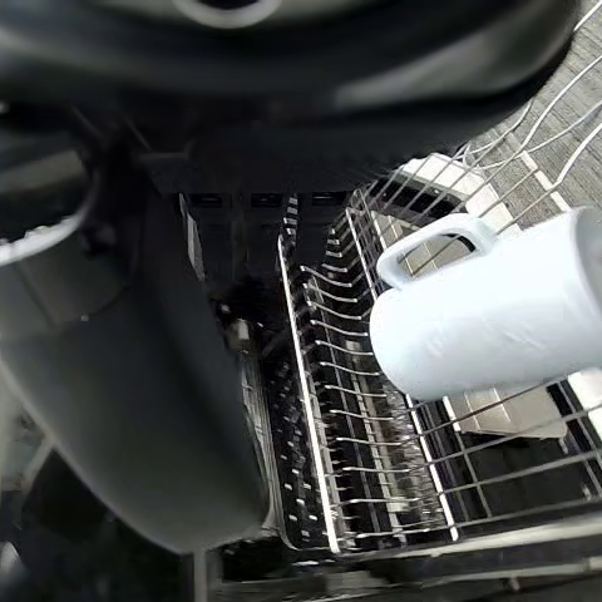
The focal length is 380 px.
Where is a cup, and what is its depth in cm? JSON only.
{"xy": [541, 306], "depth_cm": 15.8}
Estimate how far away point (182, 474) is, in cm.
7.0
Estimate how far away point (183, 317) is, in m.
0.061
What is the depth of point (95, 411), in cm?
5.7
